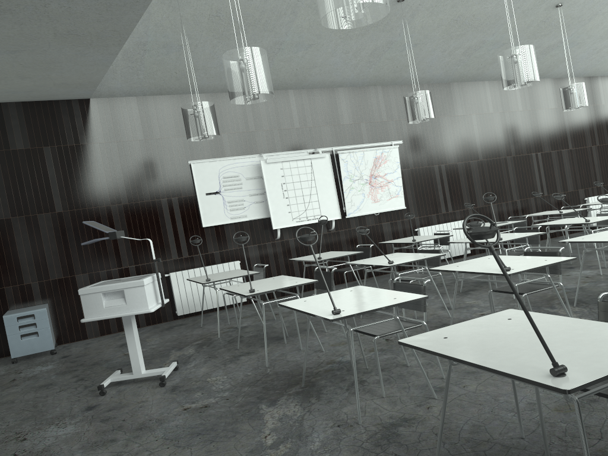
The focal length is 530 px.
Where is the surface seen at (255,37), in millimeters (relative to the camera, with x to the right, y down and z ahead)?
(-640, -2526, 6967)

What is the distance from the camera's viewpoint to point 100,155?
7.28 metres

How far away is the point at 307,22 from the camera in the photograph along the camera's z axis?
6.97m

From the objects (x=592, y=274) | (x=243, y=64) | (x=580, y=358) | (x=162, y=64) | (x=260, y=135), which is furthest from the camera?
(x=260, y=135)

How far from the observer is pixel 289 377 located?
13.9 feet

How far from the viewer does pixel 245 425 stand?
339cm

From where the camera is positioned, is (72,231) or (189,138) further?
(72,231)

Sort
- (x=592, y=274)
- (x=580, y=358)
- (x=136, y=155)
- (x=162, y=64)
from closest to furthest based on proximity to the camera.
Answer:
(x=580, y=358) → (x=592, y=274) → (x=162, y=64) → (x=136, y=155)

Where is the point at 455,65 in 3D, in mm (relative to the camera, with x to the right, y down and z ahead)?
(2660, -2857, 9232)

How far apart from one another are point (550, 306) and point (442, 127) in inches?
204

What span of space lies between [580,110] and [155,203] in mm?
9078

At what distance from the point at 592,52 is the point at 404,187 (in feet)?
15.7

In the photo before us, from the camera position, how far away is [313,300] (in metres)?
3.76

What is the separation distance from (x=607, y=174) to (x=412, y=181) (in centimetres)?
511

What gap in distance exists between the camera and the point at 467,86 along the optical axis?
1002cm

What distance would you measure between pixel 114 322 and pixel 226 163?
279cm

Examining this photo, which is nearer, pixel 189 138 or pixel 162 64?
pixel 189 138

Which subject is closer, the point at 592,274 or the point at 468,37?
the point at 592,274

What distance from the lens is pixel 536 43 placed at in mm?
9240

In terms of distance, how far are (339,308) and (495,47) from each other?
24.1 ft

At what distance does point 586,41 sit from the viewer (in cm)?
970

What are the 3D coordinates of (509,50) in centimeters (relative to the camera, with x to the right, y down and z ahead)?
(208, -180, 534)

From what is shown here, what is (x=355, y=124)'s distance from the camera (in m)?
8.97
